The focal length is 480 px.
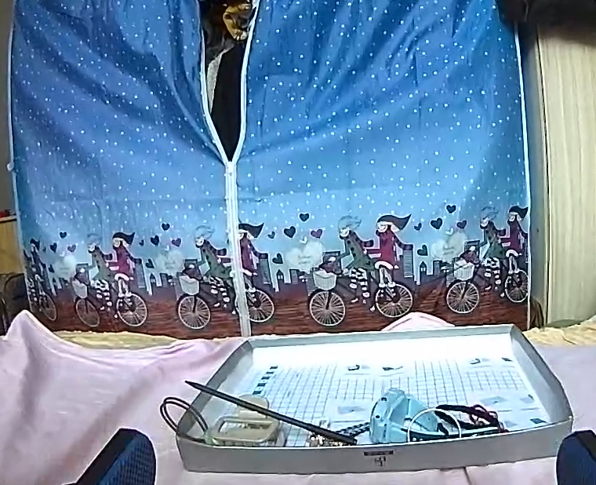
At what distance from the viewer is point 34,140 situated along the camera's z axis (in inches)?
52.61

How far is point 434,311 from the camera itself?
1211 mm

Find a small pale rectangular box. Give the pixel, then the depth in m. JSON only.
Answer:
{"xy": [243, 433], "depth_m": 0.406}

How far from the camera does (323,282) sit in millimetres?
1221

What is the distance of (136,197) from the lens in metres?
1.281

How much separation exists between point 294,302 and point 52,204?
0.798 meters

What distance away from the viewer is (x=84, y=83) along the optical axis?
129.9 centimetres

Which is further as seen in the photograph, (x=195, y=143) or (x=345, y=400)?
(x=195, y=143)

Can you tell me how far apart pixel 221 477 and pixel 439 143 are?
0.985m

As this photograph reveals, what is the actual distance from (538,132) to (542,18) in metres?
0.320

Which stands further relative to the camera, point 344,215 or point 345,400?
point 344,215

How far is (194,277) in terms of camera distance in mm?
1276

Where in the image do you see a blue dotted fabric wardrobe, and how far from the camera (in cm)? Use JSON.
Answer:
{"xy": [365, 103], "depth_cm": 117.7}

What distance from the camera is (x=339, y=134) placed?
3.876ft

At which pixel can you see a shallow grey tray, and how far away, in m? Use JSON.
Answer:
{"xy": [365, 457], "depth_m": 0.353}

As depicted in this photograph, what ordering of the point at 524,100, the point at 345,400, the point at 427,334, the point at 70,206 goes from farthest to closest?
the point at 70,206, the point at 524,100, the point at 427,334, the point at 345,400

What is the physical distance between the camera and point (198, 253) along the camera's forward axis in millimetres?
1264

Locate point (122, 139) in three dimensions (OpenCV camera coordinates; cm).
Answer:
(-49.6, -29.6, 128.1)

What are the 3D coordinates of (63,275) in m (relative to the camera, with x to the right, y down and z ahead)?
(-0.722, 0.082, 1.353)

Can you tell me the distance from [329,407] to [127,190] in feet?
3.304
